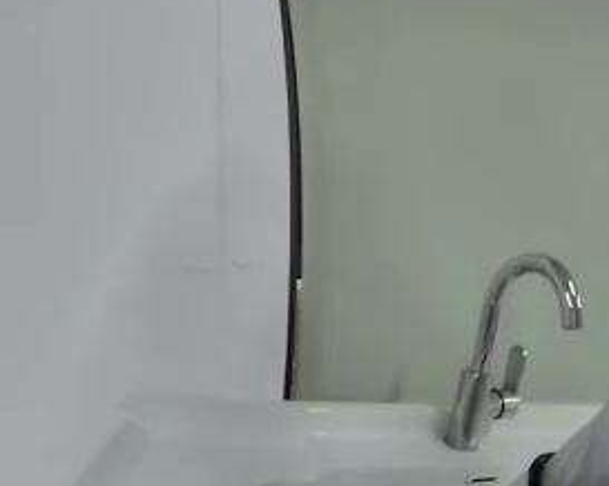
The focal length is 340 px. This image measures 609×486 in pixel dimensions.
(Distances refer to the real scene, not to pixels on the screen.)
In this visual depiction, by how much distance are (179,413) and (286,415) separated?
0.503 ft

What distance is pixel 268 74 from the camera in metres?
0.51

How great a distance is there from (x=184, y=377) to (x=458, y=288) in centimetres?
53.1

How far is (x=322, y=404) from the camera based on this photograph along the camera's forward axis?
45.1cm

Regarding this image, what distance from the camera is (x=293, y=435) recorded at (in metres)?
0.40

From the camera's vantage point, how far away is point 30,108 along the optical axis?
18.44 inches

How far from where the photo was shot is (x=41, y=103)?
0.47m

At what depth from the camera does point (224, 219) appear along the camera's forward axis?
47.2 centimetres

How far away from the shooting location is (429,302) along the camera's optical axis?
2.147 feet

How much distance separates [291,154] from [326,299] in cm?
26.4

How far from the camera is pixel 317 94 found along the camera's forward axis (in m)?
0.69

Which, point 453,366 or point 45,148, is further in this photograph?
point 453,366

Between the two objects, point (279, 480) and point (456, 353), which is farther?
point (456, 353)

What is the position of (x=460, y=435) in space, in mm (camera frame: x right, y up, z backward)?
(229, -239, -418)

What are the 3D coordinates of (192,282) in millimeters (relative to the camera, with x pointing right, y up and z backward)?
(-152, -50, -454)

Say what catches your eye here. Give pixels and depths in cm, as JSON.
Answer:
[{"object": "chrome faucet", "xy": [474, 402], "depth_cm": 42.3}]

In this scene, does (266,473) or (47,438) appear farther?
(47,438)

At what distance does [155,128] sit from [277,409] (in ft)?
1.47
